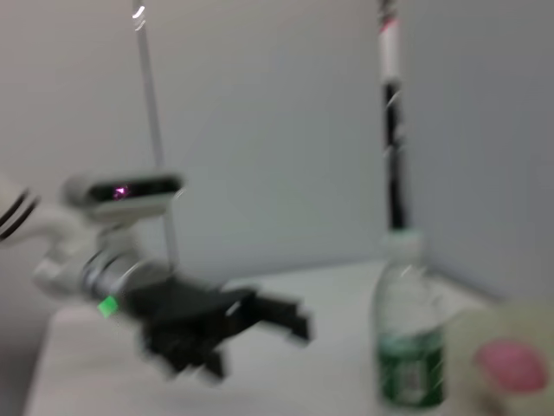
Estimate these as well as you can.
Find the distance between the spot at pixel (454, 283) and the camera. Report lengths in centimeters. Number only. 83.6
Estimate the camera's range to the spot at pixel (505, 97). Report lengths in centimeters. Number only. 65.4
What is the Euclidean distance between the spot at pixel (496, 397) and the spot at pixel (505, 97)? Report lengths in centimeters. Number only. 37.1
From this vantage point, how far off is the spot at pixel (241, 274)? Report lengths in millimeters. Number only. 944
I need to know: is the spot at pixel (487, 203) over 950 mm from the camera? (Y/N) N.
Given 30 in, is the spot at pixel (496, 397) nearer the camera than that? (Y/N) Y.
